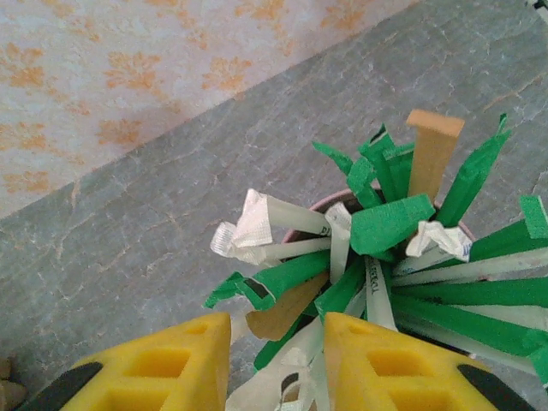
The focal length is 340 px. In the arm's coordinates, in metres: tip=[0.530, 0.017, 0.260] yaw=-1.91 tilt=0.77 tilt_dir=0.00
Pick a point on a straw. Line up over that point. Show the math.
Straw: at (337, 216)
Spot straight below the gripper: (307, 318)
Error right in the picture: about 0.013 m
Error up in the picture: about 0.038 m
Picture right, in the arm's axes = (cos(yaw), sin(yaw)) = (cos(-1.91), sin(-1.91)) = (-0.333, -0.943)
Picture up, in the arm's axes = (-sin(yaw), cos(yaw)) = (0.943, -0.333)
Move = error right * picture right + error up * picture up = 0.013 * (-0.333, -0.943) + 0.038 * (0.943, -0.333) = (0.032, -0.025) m
Goal = tip + move = (0.530, 0.017) + (0.032, -0.025) = (0.562, -0.008) m
Distance to move = sqrt(0.032^2 + (-0.025)^2) = 0.041 m
Lined up before moving (within 0.02 m)? 0.041 >= 0.02, so no
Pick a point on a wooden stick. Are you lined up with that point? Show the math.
Wooden stick: at (438, 130)
Spot straight below the gripper: (307, 318)
Error right in the picture: about 0.047 m
Error up in the picture: about 0.055 m
Picture right, in the arm's axes = (cos(yaw), sin(yaw)) = (cos(-1.91), sin(-1.91)) = (-0.333, -0.943)
Picture up, in the arm's axes = (-sin(yaw), cos(yaw)) = (0.943, -0.333)
Move = error right * picture right + error up * picture up = 0.047 * (-0.333, -0.943) + 0.055 * (0.943, -0.333) = (0.036, -0.063) m
Goal = tip + move = (0.530, 0.017) + (0.036, -0.063) = (0.566, -0.046) m
Distance to move = sqrt(0.036^2 + (-0.063)^2) = 0.073 m
Lined up (within 0.02 m)? 0.073 >= 0.02, so no
